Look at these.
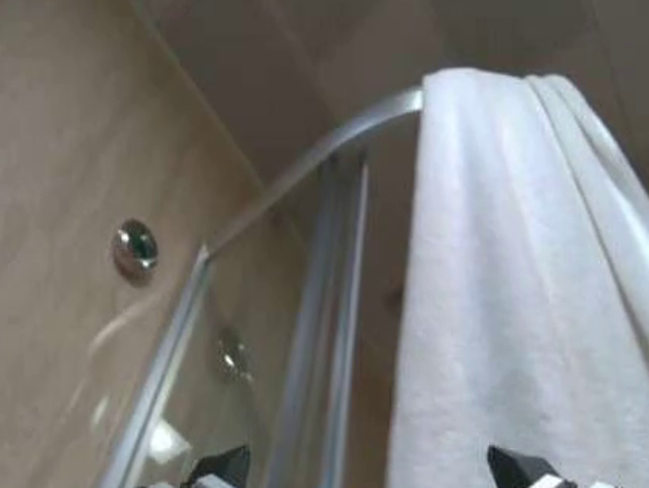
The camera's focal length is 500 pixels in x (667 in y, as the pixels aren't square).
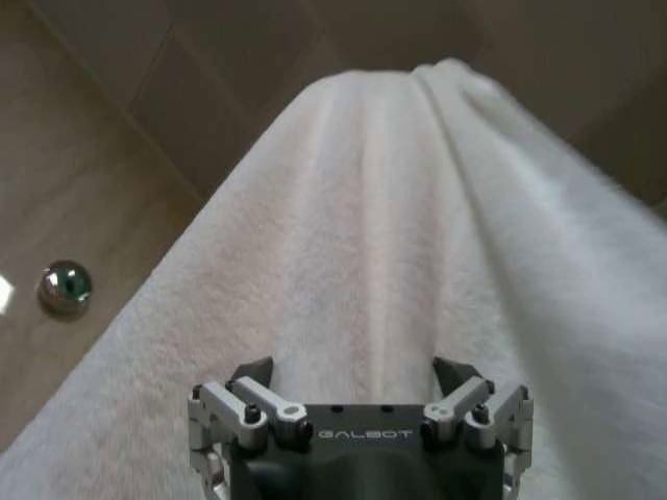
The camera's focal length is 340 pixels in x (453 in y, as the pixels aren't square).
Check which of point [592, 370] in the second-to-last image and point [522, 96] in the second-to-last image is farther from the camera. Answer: Point [522, 96] in the second-to-last image.
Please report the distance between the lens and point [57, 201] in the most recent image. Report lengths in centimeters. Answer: 78.1 cm.
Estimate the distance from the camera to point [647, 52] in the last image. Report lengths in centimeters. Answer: 83.1 cm.
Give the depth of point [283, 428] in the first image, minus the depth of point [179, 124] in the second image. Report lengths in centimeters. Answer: -45.5 cm.
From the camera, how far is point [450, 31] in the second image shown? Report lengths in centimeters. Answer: 84.9 cm.
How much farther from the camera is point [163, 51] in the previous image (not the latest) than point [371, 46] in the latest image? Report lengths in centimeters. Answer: 43.4 cm.
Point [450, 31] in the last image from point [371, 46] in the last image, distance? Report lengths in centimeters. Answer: 19.7 cm.
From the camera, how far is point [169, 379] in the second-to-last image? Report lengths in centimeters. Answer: 91.7 cm.
